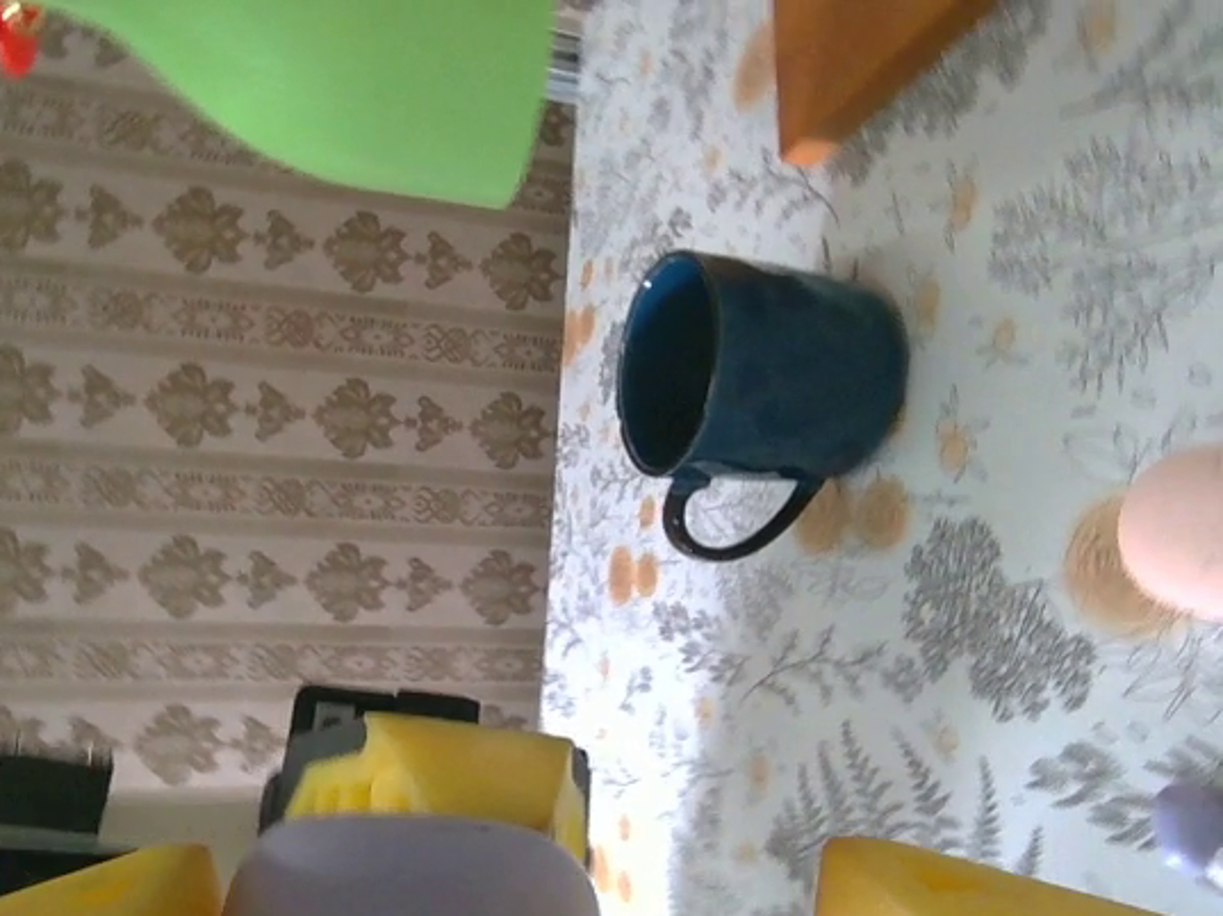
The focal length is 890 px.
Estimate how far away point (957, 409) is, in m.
0.316
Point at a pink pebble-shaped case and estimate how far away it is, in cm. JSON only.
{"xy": [1178, 502], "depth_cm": 21.3}
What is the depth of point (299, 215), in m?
0.743
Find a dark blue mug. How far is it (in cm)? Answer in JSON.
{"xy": [759, 374], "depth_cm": 31.7}
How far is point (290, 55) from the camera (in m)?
0.219
